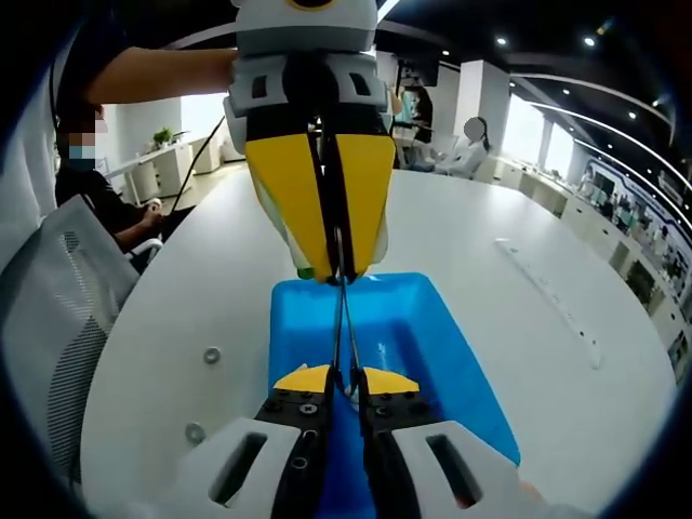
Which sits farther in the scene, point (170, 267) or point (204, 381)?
point (170, 267)

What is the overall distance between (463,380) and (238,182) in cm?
61.1

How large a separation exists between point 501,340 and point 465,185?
2.095ft

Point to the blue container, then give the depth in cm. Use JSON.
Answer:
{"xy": [431, 357], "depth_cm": 15.7}

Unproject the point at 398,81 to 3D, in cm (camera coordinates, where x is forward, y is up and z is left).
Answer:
(132.9, 142.6, -38.8)

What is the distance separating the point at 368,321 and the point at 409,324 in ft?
0.121

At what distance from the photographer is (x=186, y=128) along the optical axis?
2963 millimetres

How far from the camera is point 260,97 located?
0.071 m

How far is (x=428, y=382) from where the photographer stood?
15.2 centimetres

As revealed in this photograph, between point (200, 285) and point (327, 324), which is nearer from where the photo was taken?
point (327, 324)

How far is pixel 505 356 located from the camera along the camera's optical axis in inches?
6.78

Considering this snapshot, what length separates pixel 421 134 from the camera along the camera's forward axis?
198.3 cm

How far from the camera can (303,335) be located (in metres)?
0.182

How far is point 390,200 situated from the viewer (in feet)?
1.510

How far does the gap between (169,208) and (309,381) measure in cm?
311.8

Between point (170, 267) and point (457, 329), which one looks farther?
point (170, 267)

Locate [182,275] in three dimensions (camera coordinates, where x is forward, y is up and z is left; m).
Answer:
(0.230, -0.013, 0.207)

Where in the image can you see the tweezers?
[341,309]

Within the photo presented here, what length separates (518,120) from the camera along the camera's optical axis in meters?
2.845
